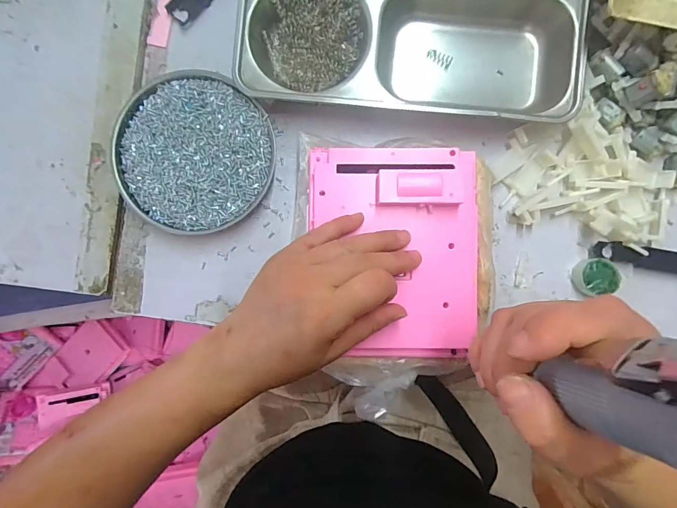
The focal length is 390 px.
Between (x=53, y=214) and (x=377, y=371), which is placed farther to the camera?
(x=53, y=214)

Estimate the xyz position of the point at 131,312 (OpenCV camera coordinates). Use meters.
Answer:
(-0.187, 0.053, 0.356)

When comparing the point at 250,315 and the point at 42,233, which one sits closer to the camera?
the point at 250,315

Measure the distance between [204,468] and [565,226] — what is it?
45.7cm

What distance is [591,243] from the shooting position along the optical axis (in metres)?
0.350

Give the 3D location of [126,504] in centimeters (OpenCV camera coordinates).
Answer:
(-15.5, 18.3, 28.8)

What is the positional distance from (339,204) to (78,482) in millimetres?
253

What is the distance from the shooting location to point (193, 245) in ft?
1.168

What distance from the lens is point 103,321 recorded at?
33.78 inches

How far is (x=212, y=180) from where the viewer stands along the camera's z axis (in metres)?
0.336

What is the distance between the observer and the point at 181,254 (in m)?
0.355

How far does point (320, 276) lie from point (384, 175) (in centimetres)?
9.1

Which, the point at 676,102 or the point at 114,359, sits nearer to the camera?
the point at 676,102

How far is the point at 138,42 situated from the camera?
352mm

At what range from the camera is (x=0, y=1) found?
35.1cm

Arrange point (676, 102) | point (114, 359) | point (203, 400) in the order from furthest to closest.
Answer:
point (114, 359) > point (676, 102) > point (203, 400)

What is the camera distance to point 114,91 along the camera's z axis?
352 millimetres

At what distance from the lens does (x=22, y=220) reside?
1.154 feet

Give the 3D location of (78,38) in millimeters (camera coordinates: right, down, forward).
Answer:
(-233, -192, 352)

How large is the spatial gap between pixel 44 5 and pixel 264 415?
44.0cm

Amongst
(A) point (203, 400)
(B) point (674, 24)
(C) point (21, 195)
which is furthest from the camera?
(C) point (21, 195)

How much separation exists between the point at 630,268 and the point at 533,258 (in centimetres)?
8.3

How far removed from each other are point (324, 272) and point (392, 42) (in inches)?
8.78
